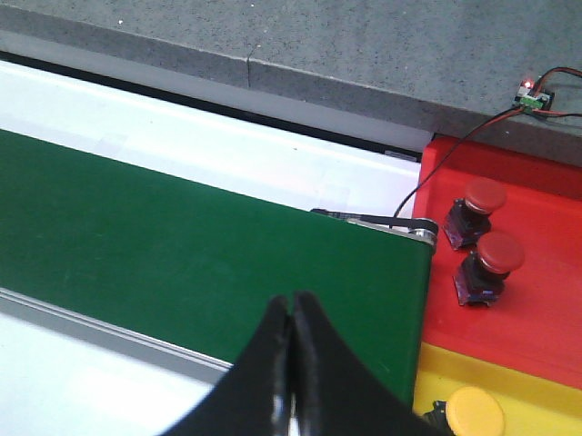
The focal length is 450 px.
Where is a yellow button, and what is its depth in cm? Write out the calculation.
Location: (474, 412)
Edge pixels: (446, 411), (502, 411)
Size in pixels = 502 − 446 = 56 px
Real size ≈ 3.6 cm
Depth = focal length × real size / size in pixels = 450 × 3.6 / 56 = 28.9 cm
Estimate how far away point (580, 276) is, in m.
0.445
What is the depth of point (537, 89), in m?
0.456
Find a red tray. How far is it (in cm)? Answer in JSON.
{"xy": [530, 333], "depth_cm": 40.6}
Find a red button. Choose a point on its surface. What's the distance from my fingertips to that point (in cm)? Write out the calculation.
Where the fingertips would meet: at (299, 330), depth ≈ 11.7 cm
Red button: at (502, 254), depth ≈ 36.9 cm
Ahead = object depth − fingertip depth = 36.9 − 11.7 = 25.2 cm
Right of the fingertips ≈ 17.2 cm
Down from the fingertips ≈ 0.7 cm
Straight-line distance = √(ahead² + right² + down²) = √(25.2² + 17.2² + 0.7²) = 30.5 cm
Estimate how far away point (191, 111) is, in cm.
58.2
